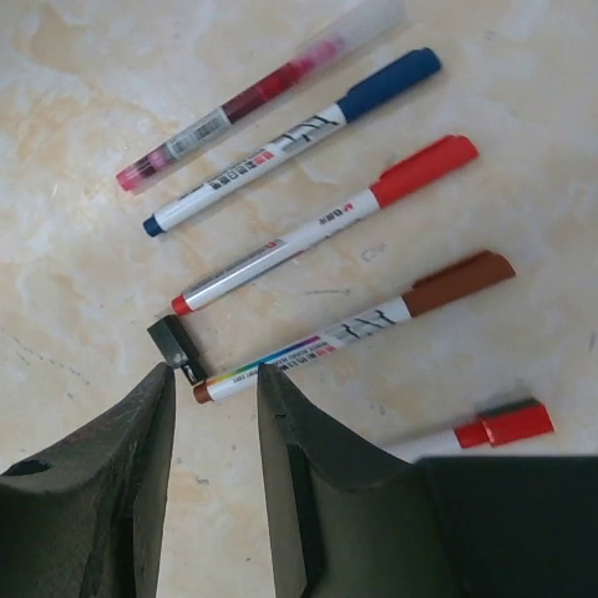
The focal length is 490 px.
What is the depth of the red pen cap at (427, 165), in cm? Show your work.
Real span ≈ 4.0 cm
Opposite edges: (375, 195), (470, 142)
Span in the image = √((470 − 375)² + (195 − 142)²) = 109 px
Depth = focal length × real span / span in the image = 490 × 4.0 / 109 = 18.0 cm
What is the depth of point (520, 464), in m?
0.034
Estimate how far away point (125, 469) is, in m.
0.078
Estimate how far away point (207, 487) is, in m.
0.231
